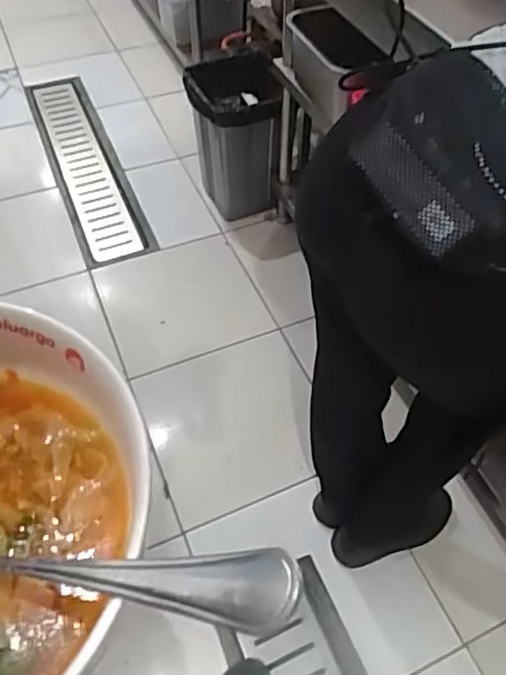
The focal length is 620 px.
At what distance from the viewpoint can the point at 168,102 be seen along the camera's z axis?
2709 mm

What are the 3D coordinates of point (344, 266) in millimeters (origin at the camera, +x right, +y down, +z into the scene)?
(126, -98, 842)

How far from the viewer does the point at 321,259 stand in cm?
84.9

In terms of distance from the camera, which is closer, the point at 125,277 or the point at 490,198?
the point at 490,198

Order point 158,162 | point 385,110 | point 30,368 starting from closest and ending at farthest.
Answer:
point 30,368, point 385,110, point 158,162

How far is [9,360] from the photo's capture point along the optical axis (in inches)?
10.71

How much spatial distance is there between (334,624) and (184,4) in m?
2.443

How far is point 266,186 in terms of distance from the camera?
1.911 m

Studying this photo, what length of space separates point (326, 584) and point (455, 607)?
255 mm

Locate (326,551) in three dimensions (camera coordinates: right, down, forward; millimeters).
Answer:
(151, 433, 1312)

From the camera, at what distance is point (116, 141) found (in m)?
2.275

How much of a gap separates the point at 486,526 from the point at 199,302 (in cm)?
91.1

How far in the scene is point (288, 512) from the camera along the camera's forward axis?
135.9 cm

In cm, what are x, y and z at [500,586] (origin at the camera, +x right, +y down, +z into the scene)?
(49.9, 49.6, 128.0)

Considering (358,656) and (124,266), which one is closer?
(358,656)

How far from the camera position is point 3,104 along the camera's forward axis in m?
2.588

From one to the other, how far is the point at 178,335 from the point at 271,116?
0.668 m

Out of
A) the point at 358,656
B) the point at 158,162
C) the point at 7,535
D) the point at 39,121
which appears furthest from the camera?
the point at 39,121

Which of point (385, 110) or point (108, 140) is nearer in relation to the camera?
point (385, 110)

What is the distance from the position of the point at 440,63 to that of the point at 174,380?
116.6cm

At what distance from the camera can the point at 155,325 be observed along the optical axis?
1.710 metres

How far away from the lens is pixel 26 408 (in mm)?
267

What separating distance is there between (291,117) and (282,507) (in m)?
1.065
